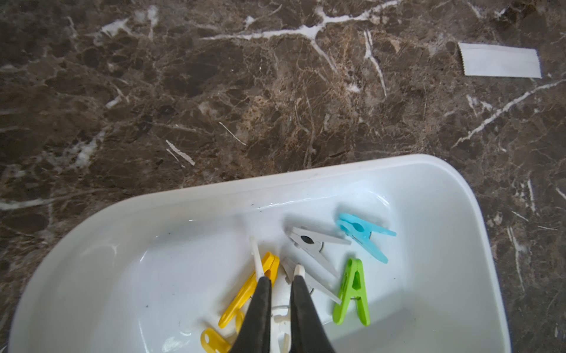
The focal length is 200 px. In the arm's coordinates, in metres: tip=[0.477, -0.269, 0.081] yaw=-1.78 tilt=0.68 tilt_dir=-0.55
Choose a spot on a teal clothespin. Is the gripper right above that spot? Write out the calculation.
Teal clothespin: pixel (358, 228)
Spot straight below the gripper: (261, 262)
Gap right in the picture ≈ 0.084 m
Gap up in the picture ≈ 0.020 m
Picture right, in the arm's axes = (cos(yaw), sin(yaw)) = (cos(-1.78), sin(-1.78)) = (-0.208, -0.978)
Picture up, in the arm's axes = (-sin(yaw), cos(yaw)) = (0.978, -0.208)
Move = gap right · picture right + gap up · picture up = 0.084 · (-0.208, -0.978) + 0.020 · (0.978, -0.208) = (0.002, -0.086) m
New position = tip + move = (0.477, -0.269) + (0.002, -0.086) = (0.479, -0.355) m
Distance to move = √(0.002² + (-0.086)²) = 0.086 m
Lined up (within 0.02 m)? 0.086 ≥ 0.02, so no
